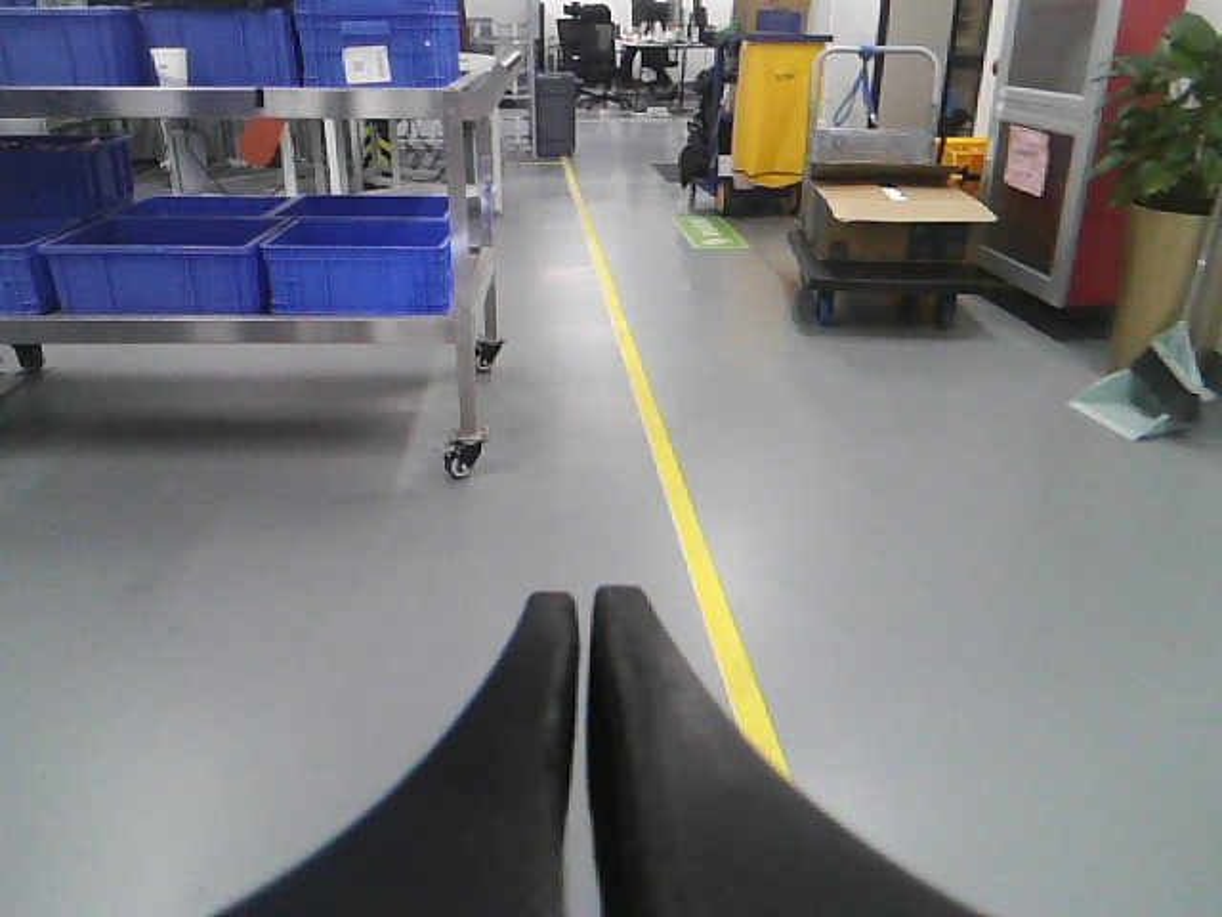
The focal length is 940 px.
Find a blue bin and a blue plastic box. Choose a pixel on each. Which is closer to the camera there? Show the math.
Blue bin: at (329, 266), depth ≈ 214.3 cm
Blue plastic box: at (58, 46), depth ≈ 194.6 cm
Comparison: 194.6 < 214.3
Closer: blue plastic box
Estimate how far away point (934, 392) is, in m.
2.817
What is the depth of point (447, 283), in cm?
218.8
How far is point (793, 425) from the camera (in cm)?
256.6
